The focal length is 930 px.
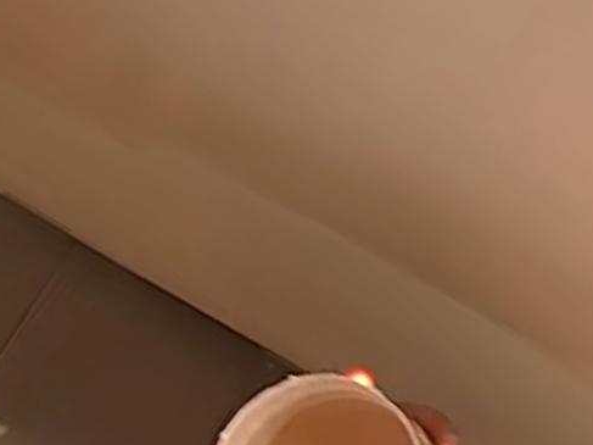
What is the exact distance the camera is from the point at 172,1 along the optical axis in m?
2.06

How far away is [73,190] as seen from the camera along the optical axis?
2.11 m

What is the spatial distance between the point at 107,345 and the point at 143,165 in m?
0.72

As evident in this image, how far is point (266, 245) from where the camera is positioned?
2227 millimetres

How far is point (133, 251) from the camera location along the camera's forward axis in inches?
87.29

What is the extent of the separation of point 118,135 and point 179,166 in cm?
16.6

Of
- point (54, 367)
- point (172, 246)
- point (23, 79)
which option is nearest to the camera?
point (54, 367)

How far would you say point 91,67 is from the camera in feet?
6.60

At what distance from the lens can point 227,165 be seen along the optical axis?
87.69 inches

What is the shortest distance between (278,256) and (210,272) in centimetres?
16.9

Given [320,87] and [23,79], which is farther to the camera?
[320,87]

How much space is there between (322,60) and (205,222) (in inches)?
18.73

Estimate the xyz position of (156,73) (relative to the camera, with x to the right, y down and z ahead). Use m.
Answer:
(-0.313, -0.331, 2.078)

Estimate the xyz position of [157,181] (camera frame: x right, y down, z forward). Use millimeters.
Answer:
(-326, -97, 2177)

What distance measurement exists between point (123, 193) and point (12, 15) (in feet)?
1.53

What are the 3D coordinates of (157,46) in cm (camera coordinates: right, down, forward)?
(-31.1, -39.1, 207.9)

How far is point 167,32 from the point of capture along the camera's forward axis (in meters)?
2.10

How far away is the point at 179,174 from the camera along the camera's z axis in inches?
86.68

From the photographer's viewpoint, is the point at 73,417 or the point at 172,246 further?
the point at 172,246

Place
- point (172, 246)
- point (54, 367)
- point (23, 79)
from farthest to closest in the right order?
point (172, 246) > point (23, 79) > point (54, 367)

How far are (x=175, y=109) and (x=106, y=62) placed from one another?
197 mm

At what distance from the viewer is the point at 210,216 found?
2.21m

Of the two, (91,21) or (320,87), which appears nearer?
(91,21)
